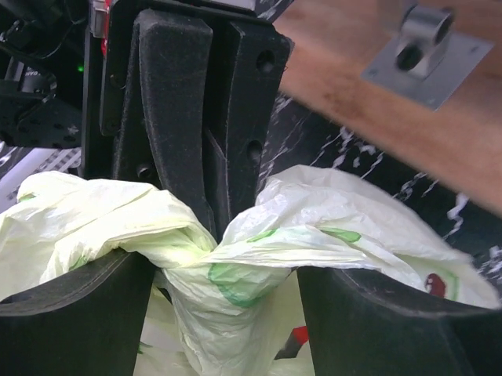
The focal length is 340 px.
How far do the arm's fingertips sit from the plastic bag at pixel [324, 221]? 47mm
